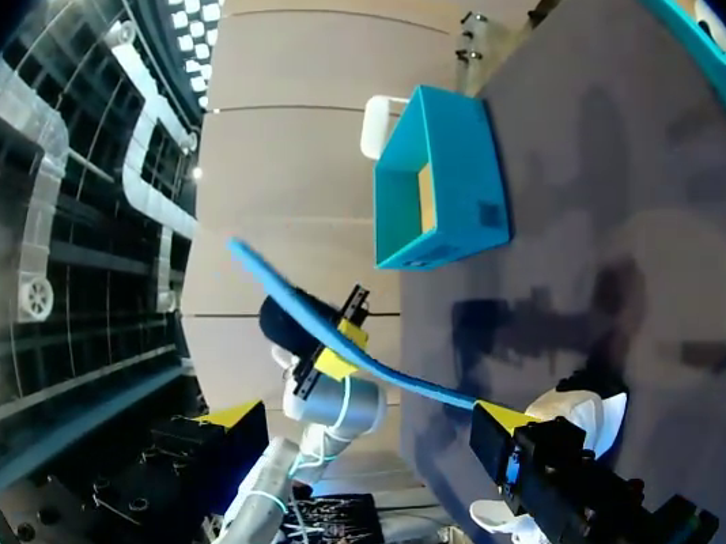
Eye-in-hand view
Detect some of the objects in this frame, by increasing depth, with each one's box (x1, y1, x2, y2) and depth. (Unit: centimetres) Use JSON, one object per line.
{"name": "blue box", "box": [374, 86, 510, 271], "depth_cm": 40.9}
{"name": "white chair", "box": [360, 95, 408, 160], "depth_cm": 158.4}

